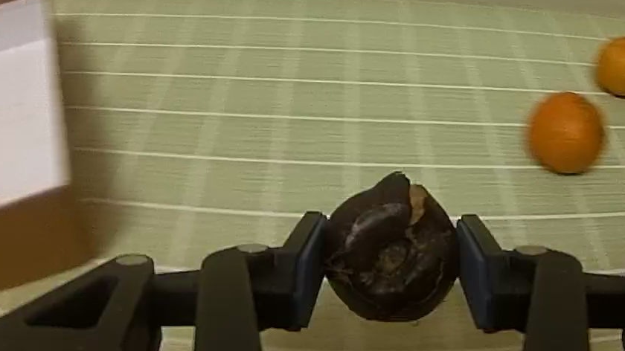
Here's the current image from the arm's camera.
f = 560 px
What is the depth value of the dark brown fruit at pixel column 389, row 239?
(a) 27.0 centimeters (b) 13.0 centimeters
(b)

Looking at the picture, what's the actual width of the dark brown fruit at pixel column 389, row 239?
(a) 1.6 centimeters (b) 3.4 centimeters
(b)

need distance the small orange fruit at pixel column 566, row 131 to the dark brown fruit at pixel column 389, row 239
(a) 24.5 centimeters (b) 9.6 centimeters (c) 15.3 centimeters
(c)

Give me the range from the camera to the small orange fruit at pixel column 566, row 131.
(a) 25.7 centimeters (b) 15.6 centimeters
(a)

